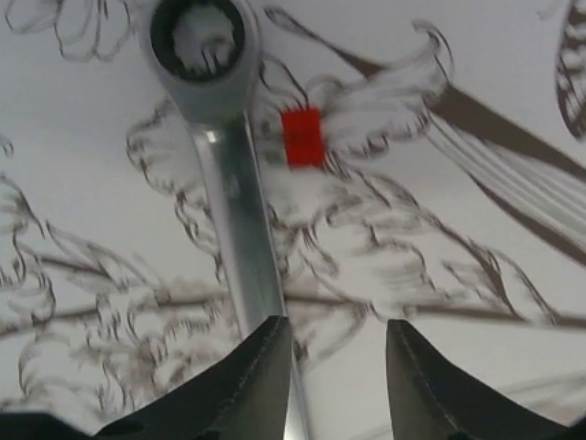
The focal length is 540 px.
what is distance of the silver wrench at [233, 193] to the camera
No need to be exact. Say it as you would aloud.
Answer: Seventeen centimetres
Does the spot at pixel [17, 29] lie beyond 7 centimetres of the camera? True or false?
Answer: True
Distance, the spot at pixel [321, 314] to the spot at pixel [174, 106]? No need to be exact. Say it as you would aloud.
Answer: Eight centimetres
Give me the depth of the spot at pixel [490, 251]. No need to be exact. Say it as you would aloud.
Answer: Eighteen centimetres
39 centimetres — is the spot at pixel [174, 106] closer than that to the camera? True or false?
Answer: True
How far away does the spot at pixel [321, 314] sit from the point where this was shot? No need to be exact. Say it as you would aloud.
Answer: Nineteen centimetres
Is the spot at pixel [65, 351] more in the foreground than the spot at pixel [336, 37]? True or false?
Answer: False
